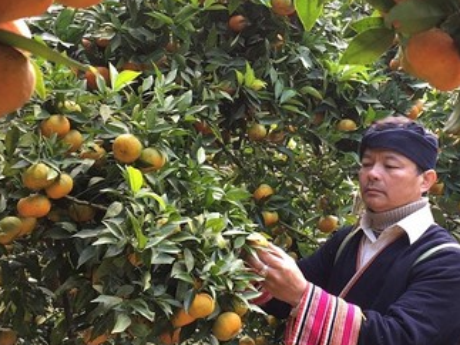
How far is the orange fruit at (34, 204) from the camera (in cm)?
148.5
